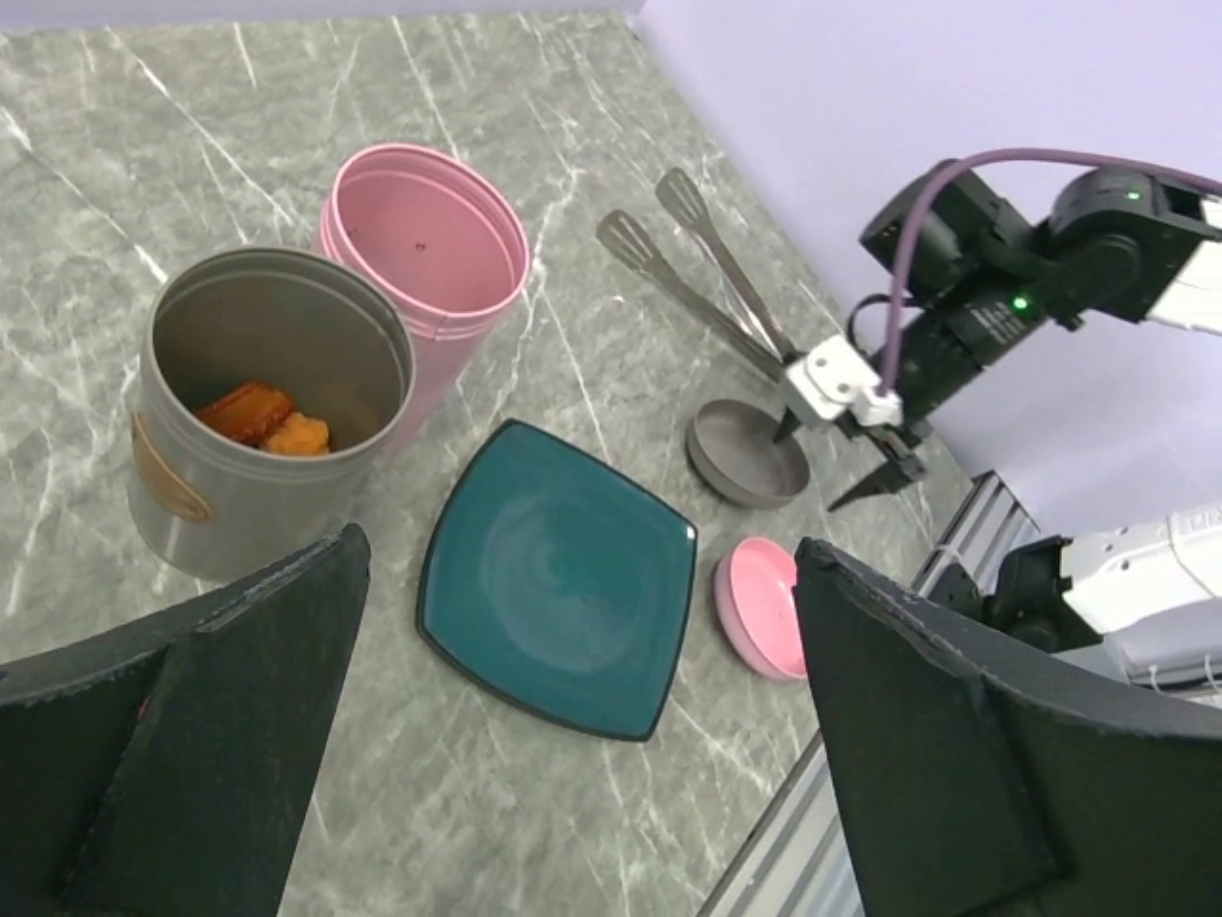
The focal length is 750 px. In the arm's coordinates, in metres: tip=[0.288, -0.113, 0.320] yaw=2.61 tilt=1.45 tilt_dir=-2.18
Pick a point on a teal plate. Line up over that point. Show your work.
Teal plate: pixel (558, 574)
Going straight down, the gripper lands at: (294, 766)
Error right in the image: about 0.136 m
Error up in the image: about 0.131 m
Image right, in the arm's axes = (cos(yaw), sin(yaw)) = (cos(2.61), sin(2.61)) = (-0.862, 0.507)
Image up, in the arm's axes = (-sin(yaw), cos(yaw)) = (-0.507, -0.862)
Move = error right * image right + error up * image up = 0.136 * (-0.862, 0.507) + 0.131 * (-0.507, -0.862) = (-0.184, -0.044) m
New position = tip + move = (0.288, -0.113) + (-0.184, -0.044) = (0.104, -0.157) m
Distance to move = sqrt((-0.184)^2 + (-0.044)^2) = 0.189 m
Lined up before the move (within 0.02 m)? 0.189 >= 0.02, so no
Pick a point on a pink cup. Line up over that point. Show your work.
Pink cup: pixel (413, 220)
Going straight down, the gripper lands at: (294, 766)
Error right in the image: about -0.015 m (measured in the arm's xy plane; from this camera angle, the point appears right of the landing spot)
Error up in the image: about 0.287 m
Image right, in the arm's axes = (cos(yaw), sin(yaw)) = (cos(2.61), sin(2.61)) = (-0.862, 0.507)
Image up, in the arm's axes = (-sin(yaw), cos(yaw)) = (-0.507, -0.862)
Move = error right * image right + error up * image up = -0.015 * (-0.862, 0.507) + 0.287 * (-0.507, -0.862) = (-0.133, -0.255) m
New position = tip + move = (0.288, -0.113) + (-0.133, -0.255) = (0.155, -0.368) m
Distance to move = sqrt((-0.133)^2 + (-0.255)^2) = 0.288 m
Lined up before the move (within 0.02 m)? 0.288 >= 0.02, so no
